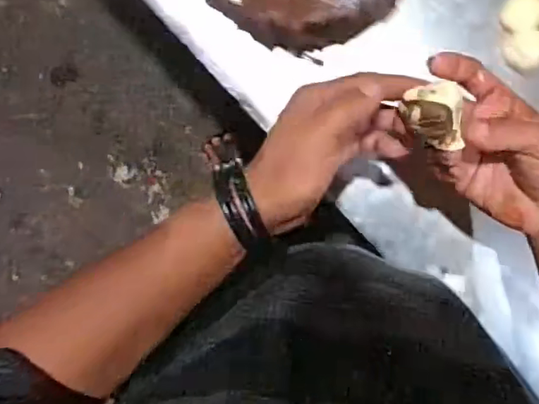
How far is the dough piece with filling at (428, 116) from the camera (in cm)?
35.4
